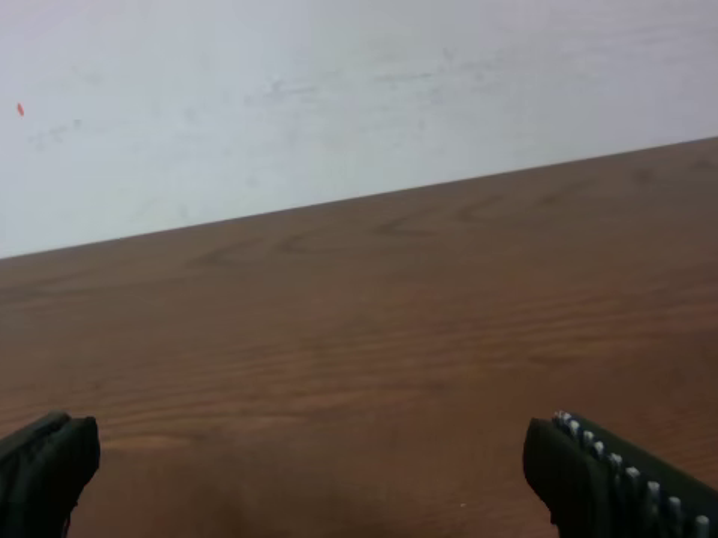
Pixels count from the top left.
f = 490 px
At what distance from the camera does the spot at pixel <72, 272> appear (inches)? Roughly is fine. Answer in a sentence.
The camera is separated from the spot at pixel <72, 272> by 20 inches.
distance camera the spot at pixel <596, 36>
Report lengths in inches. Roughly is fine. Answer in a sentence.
In camera coordinates, the spot at pixel <596, 36> has a depth of 24 inches.
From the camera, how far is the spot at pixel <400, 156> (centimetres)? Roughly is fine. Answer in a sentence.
The spot at pixel <400, 156> lies at roughly 62 centimetres from the camera.
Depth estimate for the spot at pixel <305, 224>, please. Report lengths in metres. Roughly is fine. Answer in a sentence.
From the lens, the spot at pixel <305, 224> is about 0.58 metres away.
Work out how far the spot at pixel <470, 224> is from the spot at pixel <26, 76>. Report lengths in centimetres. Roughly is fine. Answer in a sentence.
The real-world distance between the spot at pixel <470, 224> and the spot at pixel <26, 76> is approximately 50 centimetres.
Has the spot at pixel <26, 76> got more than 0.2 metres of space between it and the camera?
yes
